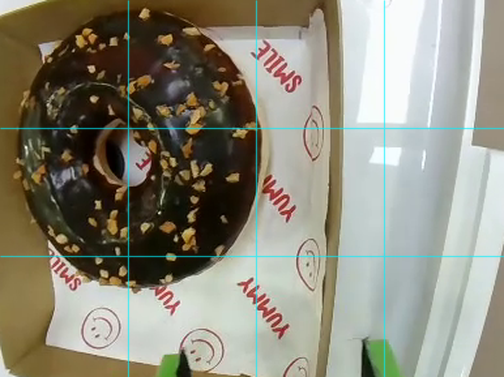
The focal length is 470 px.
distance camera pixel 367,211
~15.7 centimetres
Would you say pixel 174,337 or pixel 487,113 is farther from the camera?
Pixel 174,337
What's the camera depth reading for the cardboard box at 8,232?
~16.9 centimetres
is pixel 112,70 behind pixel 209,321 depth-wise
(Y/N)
N
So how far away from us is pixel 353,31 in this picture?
~15.2 centimetres
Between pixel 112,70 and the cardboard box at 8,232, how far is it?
~8.1 centimetres
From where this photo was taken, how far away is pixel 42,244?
~18.1 centimetres
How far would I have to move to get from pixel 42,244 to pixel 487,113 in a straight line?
~18.0 centimetres
